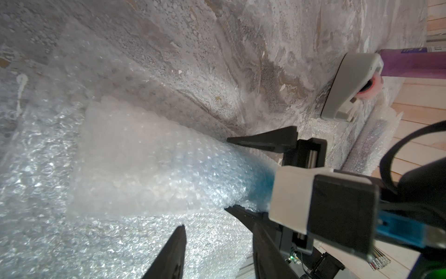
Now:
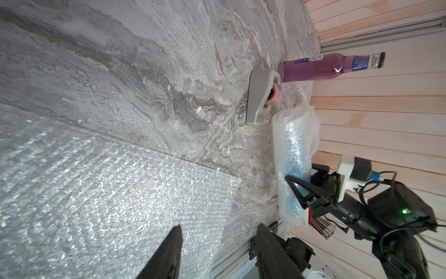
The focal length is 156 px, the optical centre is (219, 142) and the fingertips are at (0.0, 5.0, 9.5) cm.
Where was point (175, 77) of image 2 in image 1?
[272, 43]
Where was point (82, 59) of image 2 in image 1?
[196, 1]
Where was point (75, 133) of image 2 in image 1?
[172, 84]
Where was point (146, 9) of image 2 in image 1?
out of view
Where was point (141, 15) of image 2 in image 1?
out of view
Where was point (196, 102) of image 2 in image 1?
[283, 79]
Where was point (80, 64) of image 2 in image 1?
[193, 6]
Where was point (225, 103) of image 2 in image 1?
[308, 87]
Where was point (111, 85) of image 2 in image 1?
[214, 37]
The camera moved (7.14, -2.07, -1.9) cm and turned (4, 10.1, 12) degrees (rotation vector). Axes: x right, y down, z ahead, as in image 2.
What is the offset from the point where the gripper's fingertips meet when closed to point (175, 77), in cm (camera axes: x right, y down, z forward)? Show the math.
Match in image 1: (272, 43)
Lens distortion: small
With the camera's turn undone = (272, 43) rotated by (-4, -10.1, -12) degrees = (223, 55)
Disparity in x = 223 − 175 = 48 px
Pixels from centre = 223 − 219 = 4 px
Depth = (focal length × move right − pixels from centre × move ahead) ÷ disparity = (156 × 7.14 − 4 × (-1.9)) ÷ 48 = (1113.84 − (-7.6)) ÷ 48 = 1121.44 ÷ 48 = 23.4 cm
Right of the camera ≈ -6.5 cm
Down from the camera ≈ -9.1 cm
Offset = (right, down, depth) − fingertips = (-6.5, -9.1, 23.4) − (0.0, 5.0, 9.5) = (-6.5, -14.1, 13.9) cm
If I closed now, would that point be between the fingertips? no
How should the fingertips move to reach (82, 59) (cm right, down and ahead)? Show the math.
Match in image 1: (196, 1)
Lens distortion: small
With the camera's turn undone = (196, 1) rotated by (-4, -10.1, -12) degrees = (141, 23)
Disparity in x = 141 − 82 = 59 px
Pixels from centre = 141 − 219 = -78 px
Depth = (focal length × move right − pixels from centre × move ahead) ÷ disparity = (156 × 7.14 − (-78) × (-1.9)) ÷ 59 = (1113.84 − 148.2) ÷ 59 = 965.64 ÷ 59 = 16.4 cm
Right of the camera ≈ -14.4 cm
Down from the camera ≈ -8.1 cm
Offset = (right, down, depth) − fingertips = (-14.4, -8.1, 16.4) − (0.0, 5.0, 9.5) = (-14.4, -13.1, 6.9) cm
If I closed now, would that point be between the fingertips? no
